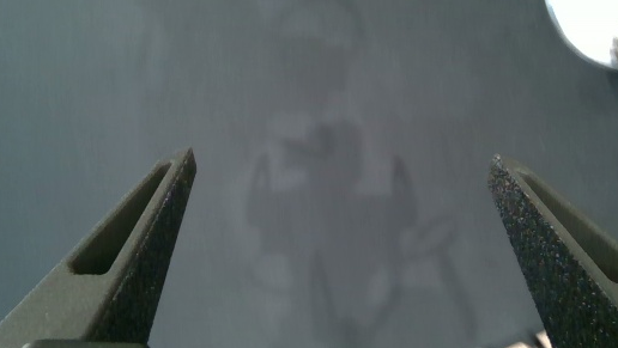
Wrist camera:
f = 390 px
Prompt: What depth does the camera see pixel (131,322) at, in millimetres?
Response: 79 mm.

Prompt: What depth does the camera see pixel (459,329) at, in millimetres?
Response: 323 mm.

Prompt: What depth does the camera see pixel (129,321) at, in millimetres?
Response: 79 mm.

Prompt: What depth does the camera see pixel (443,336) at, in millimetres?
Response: 325 mm.

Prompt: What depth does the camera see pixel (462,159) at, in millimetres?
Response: 301 mm.

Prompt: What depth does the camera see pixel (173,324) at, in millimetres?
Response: 328 mm.

